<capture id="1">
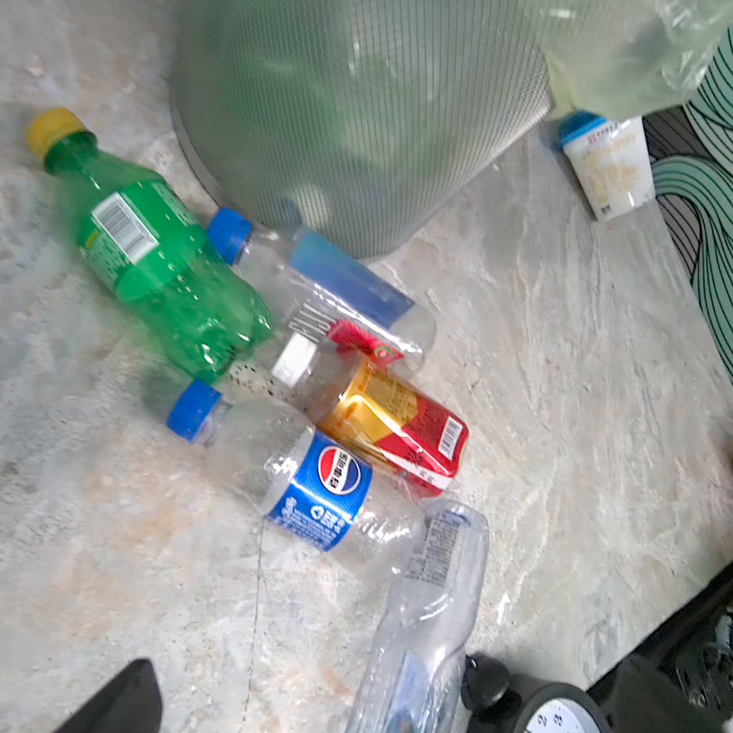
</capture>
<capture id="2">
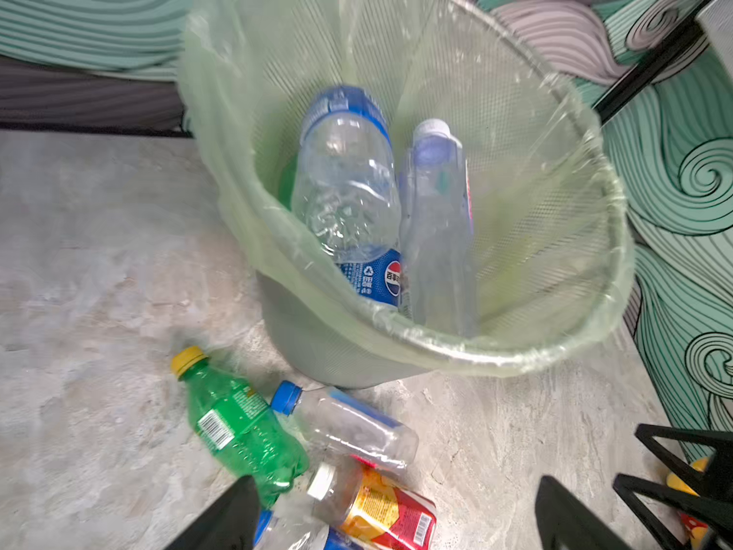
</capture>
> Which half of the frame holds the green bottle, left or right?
left
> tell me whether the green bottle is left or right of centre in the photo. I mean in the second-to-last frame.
left
